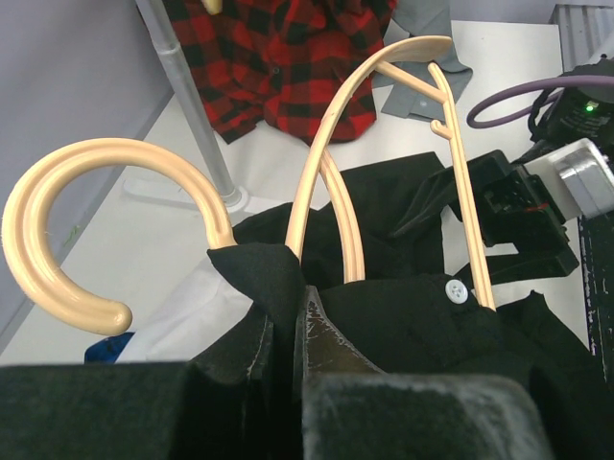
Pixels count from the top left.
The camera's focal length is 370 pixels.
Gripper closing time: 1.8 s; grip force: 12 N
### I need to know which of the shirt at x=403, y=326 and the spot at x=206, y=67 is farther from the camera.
spot at x=206, y=67

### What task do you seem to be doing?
I seem to be putting a black garment on a hanger.

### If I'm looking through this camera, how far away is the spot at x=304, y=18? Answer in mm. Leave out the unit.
585

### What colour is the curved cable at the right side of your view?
Purple

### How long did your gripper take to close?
1.8 s

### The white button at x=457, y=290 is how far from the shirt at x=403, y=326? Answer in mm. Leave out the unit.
38

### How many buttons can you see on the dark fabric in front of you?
I can see one button.

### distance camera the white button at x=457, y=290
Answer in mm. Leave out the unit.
167

